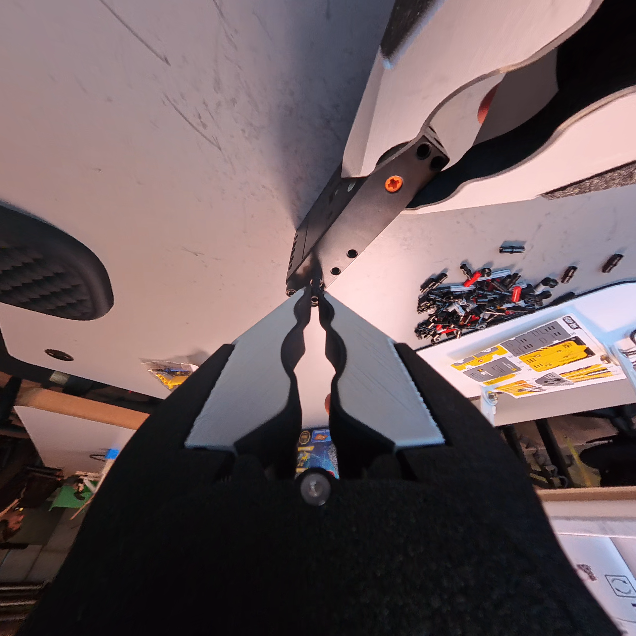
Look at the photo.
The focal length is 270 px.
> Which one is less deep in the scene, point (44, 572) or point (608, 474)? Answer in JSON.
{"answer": "point (608, 474)"}
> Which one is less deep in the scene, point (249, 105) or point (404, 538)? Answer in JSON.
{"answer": "point (404, 538)"}
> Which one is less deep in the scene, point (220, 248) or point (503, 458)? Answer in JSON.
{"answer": "point (503, 458)"}
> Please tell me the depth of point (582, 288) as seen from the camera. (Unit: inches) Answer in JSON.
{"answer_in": 9.0}
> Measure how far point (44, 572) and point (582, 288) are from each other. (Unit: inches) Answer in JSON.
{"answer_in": 271.3}
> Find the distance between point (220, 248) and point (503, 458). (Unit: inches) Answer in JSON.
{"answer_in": 8.8}
